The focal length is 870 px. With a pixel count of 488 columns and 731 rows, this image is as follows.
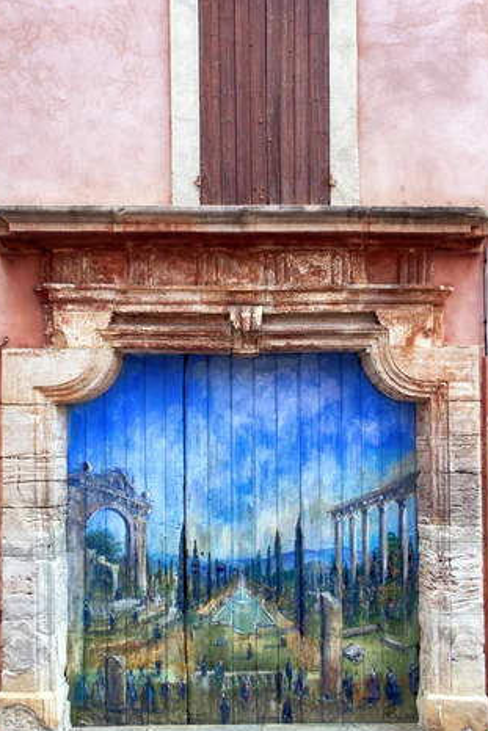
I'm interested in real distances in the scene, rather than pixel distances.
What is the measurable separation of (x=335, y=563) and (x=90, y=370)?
1.74m

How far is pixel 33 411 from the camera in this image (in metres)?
4.59

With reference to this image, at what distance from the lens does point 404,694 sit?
16.1 ft

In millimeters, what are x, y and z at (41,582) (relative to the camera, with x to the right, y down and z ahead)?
(-1052, 1129, 4582)

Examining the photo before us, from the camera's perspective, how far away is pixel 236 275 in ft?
15.2

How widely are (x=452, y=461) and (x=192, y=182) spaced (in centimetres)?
203

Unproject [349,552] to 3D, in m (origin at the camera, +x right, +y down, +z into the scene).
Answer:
(0.59, 1.05, 4.93)

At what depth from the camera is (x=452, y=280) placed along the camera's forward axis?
15.4ft

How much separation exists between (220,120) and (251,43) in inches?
18.0

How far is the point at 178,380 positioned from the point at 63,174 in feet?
4.18

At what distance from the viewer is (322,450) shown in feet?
16.1

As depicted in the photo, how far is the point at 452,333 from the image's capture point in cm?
471

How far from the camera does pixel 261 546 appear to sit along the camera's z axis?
4.93 meters

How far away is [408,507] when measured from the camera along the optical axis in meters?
4.90

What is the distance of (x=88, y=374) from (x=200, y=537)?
1.13m

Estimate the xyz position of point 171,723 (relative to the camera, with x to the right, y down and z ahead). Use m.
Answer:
(-0.40, 1.99, 4.91)

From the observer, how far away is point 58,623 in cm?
466

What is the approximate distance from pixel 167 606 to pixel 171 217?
2.15 meters
